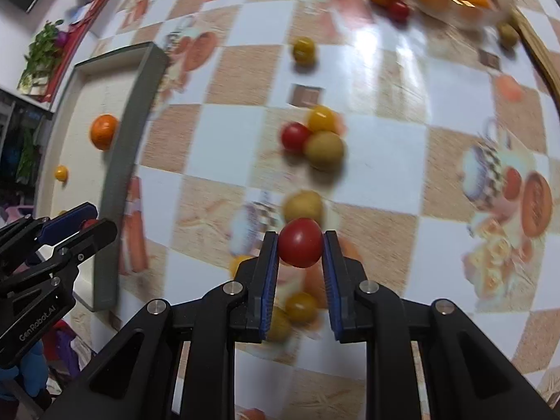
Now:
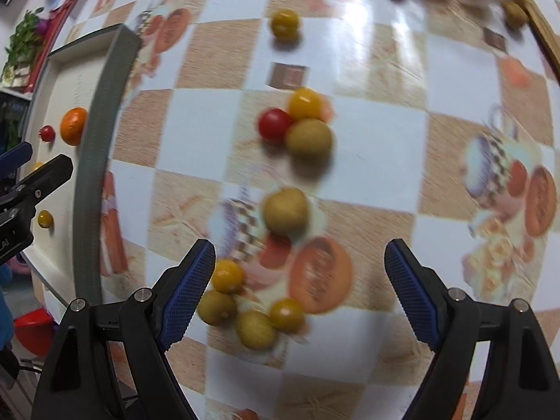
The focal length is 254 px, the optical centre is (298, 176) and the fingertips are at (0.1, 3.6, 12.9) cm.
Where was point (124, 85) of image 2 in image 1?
[153, 98]
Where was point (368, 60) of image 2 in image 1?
[375, 82]
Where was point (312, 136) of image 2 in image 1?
[328, 146]
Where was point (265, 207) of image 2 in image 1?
[285, 210]
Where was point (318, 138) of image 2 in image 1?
[333, 148]
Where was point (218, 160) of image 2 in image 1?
[243, 167]
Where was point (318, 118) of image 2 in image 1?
[332, 131]
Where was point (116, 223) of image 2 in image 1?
[139, 224]
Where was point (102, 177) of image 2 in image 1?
[128, 181]
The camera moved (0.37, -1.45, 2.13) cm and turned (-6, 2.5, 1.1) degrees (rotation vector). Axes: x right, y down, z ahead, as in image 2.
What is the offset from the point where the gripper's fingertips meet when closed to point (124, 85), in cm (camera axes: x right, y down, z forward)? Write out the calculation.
In image 1: (153, 98)
Lens distortion: too large to triangulate
Estimated depth: about 19.2 cm
Right of the camera: about -17.0 cm
Down from the camera: about -8.8 cm
From the fingertips = (right, down, depth) - fingertips = (-17.0, -8.8, 19.2) - (0.1, 3.6, 12.9) = (-17.1, -12.4, 6.3) cm
Would closing now pinch that exact spot? no
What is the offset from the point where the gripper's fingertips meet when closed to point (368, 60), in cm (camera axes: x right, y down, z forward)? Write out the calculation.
In image 1: (375, 82)
Lens distortion: too large to triangulate
Estimated depth: about 15.5 cm
Right of the camera: about 4.7 cm
Down from the camera: about -7.9 cm
From the fingertips = (right, down, depth) - fingertips = (4.7, -7.9, 15.5) - (0.1, 3.6, 12.9) = (4.6, -11.5, 2.6) cm
Would closing now pinch that exact spot? no
